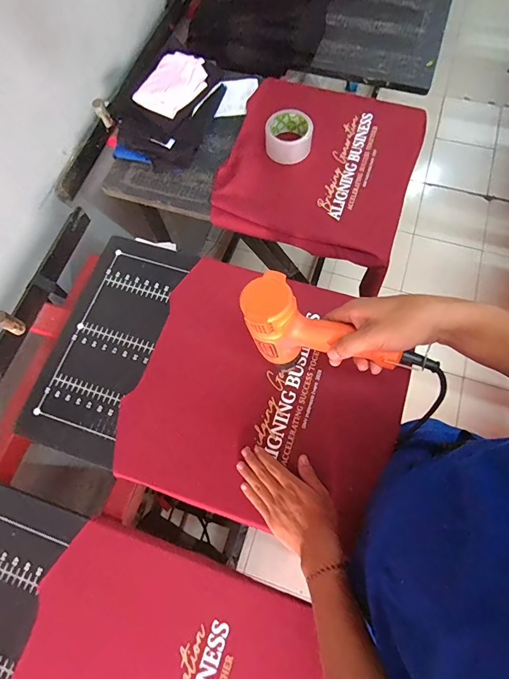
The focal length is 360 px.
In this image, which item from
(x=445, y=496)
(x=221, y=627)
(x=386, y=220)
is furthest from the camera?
(x=386, y=220)

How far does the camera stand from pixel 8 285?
738 mm

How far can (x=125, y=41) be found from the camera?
2.754 ft

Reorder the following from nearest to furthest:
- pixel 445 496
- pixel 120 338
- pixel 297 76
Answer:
pixel 445 496
pixel 120 338
pixel 297 76

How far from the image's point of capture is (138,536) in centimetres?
54.1

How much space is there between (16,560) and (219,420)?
359 millimetres

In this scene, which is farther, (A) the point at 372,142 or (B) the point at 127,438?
(A) the point at 372,142

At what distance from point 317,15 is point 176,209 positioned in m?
0.61

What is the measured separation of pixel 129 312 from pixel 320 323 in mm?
388

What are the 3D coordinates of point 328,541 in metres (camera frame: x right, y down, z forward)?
(0.099, 0.270, 0.486)

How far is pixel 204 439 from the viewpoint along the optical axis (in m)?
0.59

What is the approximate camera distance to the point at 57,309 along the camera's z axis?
70.9cm

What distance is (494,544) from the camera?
32.5cm

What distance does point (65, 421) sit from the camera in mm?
607

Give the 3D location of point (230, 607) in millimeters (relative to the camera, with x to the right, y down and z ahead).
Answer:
(-34, 372, 504)

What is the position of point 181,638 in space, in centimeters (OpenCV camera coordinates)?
(-10.0, 40.9, 49.7)

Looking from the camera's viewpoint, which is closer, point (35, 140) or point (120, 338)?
point (120, 338)

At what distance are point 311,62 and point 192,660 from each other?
1.21 meters

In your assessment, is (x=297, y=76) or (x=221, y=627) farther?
(x=297, y=76)

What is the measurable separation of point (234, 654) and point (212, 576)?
0.10 meters

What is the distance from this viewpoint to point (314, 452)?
57.0 cm

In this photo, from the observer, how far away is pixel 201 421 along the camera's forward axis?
60.5 centimetres

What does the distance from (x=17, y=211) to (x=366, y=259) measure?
703 millimetres
